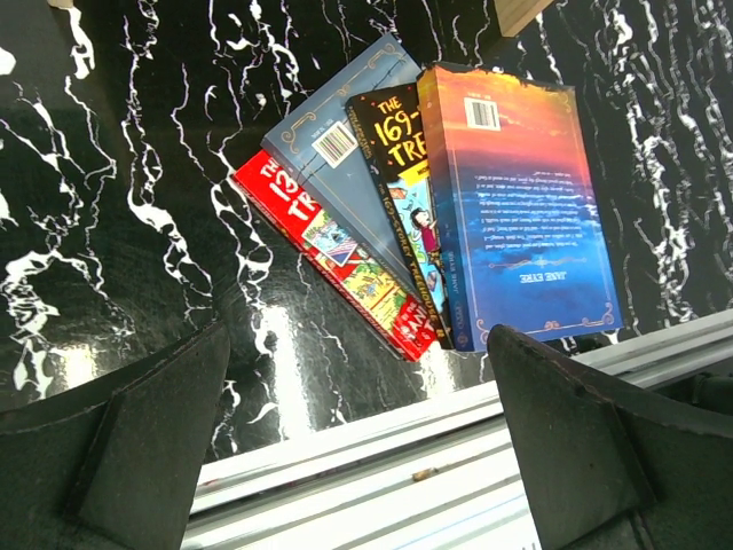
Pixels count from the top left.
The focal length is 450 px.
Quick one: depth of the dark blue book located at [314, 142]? It's about 32.1 cm away.
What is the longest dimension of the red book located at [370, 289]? Best guess, 19.5 cm.
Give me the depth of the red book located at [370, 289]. 34.4 cm, roughly.
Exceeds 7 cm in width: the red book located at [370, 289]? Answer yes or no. No.
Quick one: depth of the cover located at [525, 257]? Looks like 32.7 cm.
